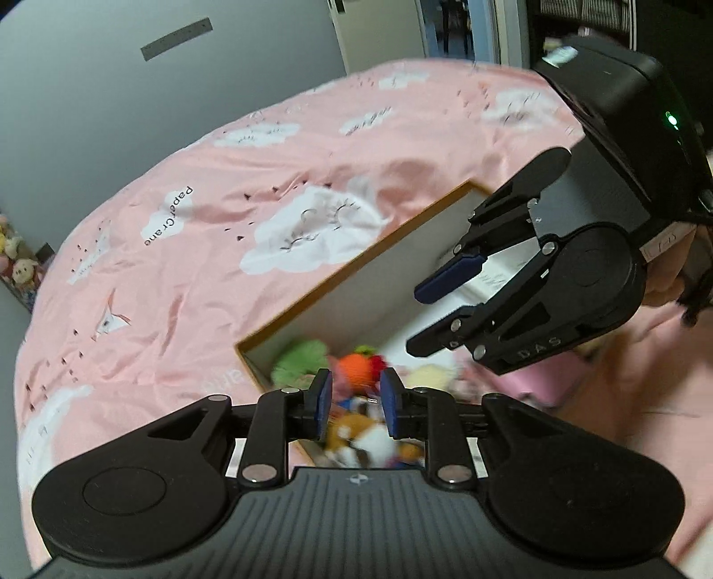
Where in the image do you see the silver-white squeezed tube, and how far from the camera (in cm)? Not in this picture
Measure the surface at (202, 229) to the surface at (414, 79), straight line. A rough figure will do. 83 centimeters
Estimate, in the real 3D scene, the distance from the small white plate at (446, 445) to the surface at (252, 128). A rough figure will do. Not visible
